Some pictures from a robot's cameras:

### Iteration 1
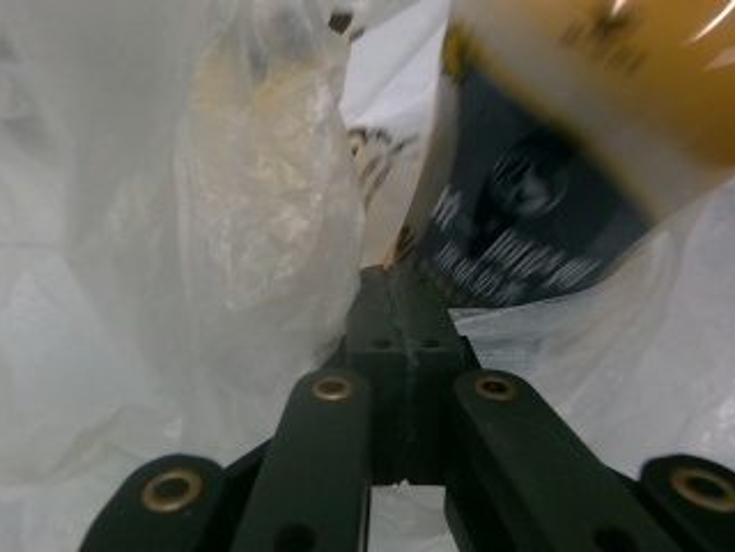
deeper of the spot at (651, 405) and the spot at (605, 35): The spot at (651, 405)
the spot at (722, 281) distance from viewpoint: 8.1 in
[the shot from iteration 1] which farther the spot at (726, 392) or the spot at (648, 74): The spot at (726, 392)

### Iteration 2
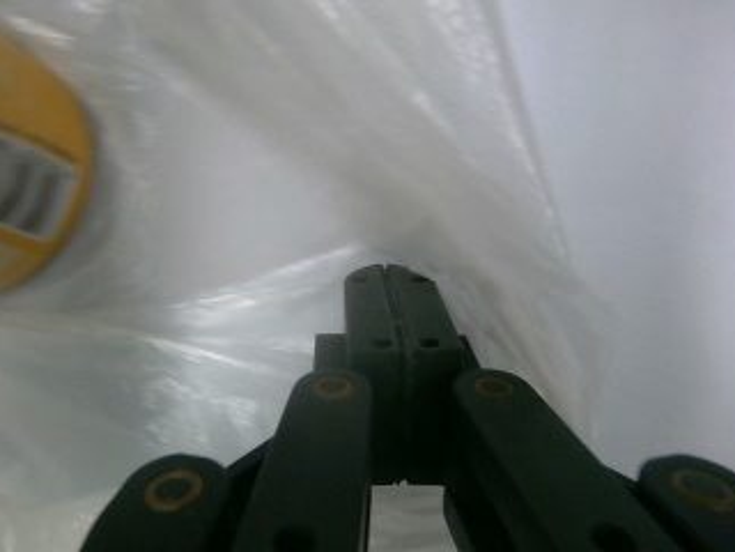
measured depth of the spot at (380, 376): 3.1 in
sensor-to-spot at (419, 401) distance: 3.1 in
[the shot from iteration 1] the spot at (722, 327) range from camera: 7.7 in
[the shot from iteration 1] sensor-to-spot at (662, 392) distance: 7.1 in
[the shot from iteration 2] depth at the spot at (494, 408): 2.7 in
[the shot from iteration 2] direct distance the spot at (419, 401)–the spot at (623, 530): 1.3 in
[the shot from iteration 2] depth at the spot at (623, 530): 1.9 in
